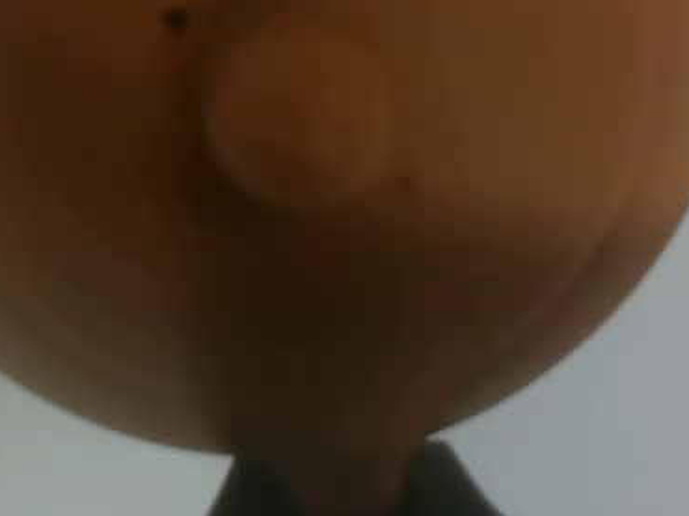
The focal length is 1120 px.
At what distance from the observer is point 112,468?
1.128 ft

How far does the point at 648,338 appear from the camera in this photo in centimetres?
50.2

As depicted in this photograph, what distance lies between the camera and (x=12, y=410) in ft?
0.91

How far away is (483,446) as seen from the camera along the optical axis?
22.36 inches

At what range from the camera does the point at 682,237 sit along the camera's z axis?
18.90 inches

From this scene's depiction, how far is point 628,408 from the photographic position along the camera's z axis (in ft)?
1.69

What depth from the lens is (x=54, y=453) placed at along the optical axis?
0.31 meters

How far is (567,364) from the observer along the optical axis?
0.53m

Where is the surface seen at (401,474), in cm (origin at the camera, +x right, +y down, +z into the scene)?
(0.5, 2.1, 10.8)

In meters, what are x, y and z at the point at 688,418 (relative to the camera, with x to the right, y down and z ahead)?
(0.148, 0.069, 0.501)

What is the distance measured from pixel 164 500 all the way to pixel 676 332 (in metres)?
0.24

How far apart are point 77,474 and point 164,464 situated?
4.6 centimetres

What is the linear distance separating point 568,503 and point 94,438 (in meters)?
0.29

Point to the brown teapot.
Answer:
[274,116]
